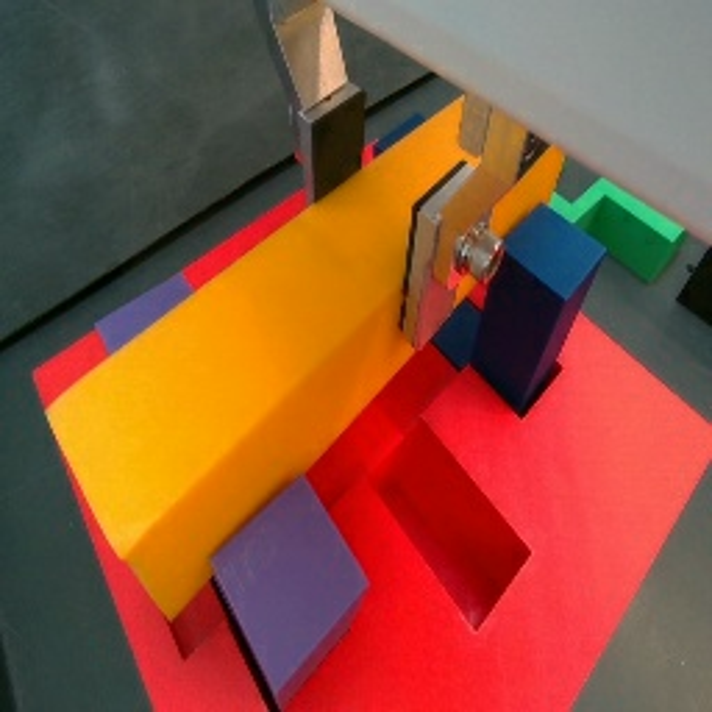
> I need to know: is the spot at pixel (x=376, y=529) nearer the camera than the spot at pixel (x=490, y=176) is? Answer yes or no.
No.
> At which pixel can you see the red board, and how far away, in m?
(x=613, y=474), 0.185 metres
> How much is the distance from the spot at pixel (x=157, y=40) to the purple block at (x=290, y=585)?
0.328 metres.
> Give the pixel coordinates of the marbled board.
I don't see the marbled board anywhere in the frame.
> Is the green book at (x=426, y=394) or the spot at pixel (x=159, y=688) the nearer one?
There isn't a green book in this view.
